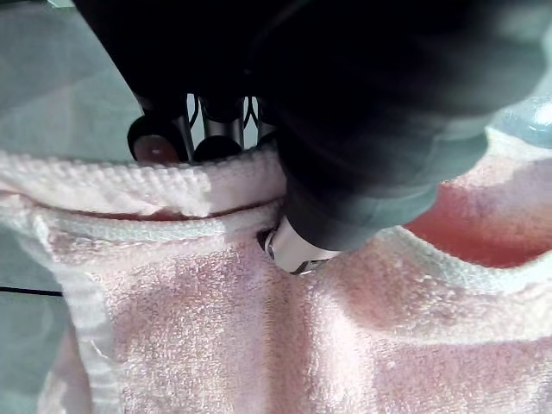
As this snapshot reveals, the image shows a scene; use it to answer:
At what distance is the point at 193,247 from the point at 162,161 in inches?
1.45

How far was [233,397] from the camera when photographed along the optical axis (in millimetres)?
121

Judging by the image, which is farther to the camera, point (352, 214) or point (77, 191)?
point (77, 191)

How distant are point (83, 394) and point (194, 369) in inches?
2.55

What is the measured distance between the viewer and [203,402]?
12.1 cm

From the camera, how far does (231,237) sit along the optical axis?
0.365ft

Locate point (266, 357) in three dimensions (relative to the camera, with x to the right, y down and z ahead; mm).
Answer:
(-8, 65, 121)

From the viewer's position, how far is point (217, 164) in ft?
0.32

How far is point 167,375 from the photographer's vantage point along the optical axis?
4.67 inches

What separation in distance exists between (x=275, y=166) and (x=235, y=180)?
0.02 metres

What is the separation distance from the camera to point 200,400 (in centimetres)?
12.1

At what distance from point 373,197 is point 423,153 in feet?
0.05

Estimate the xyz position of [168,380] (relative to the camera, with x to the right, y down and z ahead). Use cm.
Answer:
(-5.1, 7.4, 11.9)

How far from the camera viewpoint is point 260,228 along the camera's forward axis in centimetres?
10.9

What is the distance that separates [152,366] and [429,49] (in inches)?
5.77

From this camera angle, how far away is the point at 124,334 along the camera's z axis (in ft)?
0.39

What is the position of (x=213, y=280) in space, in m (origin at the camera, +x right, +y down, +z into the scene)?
(-0.031, 0.029, 0.116)

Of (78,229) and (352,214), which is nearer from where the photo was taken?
(352,214)

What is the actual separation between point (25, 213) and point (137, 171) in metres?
0.06

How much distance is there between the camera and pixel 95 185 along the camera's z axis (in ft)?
0.33

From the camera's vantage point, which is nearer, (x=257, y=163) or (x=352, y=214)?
(x=352, y=214)
